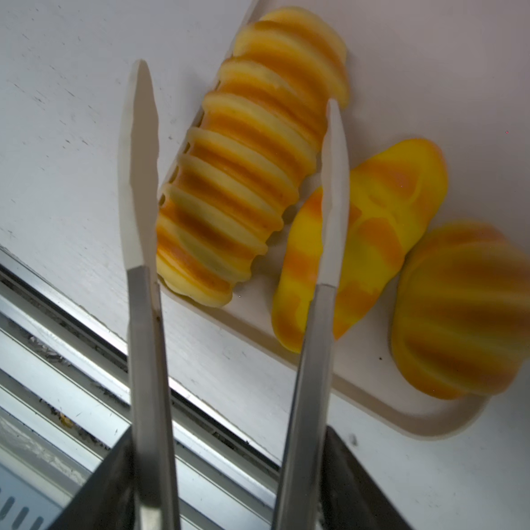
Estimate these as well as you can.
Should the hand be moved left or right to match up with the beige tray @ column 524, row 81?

right

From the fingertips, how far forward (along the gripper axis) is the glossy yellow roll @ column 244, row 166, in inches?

3.4

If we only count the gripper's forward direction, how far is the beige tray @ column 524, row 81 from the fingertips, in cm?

14.3

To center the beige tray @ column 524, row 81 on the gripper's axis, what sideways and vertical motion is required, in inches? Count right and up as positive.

(6.8, 3.9)

